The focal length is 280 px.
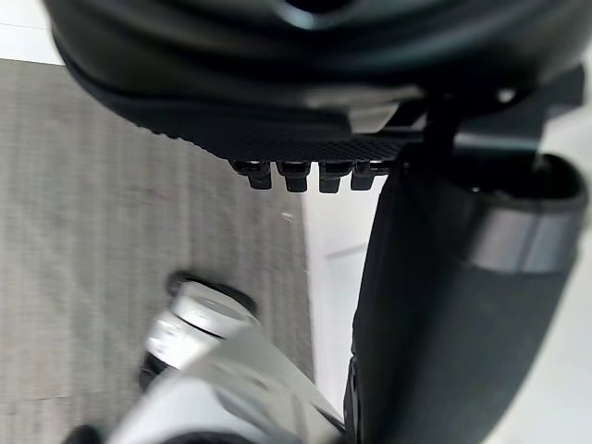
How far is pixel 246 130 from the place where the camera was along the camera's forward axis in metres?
0.060

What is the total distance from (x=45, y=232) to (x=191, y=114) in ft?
2.109

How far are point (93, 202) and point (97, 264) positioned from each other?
121mm

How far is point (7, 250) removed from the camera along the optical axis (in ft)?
1.576

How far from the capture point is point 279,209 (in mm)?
653

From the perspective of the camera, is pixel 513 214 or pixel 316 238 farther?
pixel 316 238

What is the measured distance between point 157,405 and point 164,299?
48.7cm

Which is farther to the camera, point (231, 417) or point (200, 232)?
point (200, 232)

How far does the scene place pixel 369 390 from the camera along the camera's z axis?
66 millimetres

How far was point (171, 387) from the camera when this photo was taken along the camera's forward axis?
11.7 centimetres

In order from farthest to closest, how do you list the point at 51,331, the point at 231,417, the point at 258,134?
the point at 51,331 → the point at 231,417 → the point at 258,134

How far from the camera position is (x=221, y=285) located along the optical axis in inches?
22.95

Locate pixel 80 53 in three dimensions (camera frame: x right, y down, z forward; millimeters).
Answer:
(-39, -32, 47)

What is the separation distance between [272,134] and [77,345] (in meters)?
0.631

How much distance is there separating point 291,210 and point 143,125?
601 mm

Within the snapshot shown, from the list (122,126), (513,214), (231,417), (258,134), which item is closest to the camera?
(513,214)

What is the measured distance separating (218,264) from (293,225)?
0.191 m

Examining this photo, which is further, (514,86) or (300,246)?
(300,246)

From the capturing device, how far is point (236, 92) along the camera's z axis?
0.048 m

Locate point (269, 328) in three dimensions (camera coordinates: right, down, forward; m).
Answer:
(-0.084, 0.200, 0.600)

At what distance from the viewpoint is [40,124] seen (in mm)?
528

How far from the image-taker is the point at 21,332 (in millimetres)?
469

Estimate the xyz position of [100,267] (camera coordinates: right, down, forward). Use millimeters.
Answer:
(-394, 59, 522)
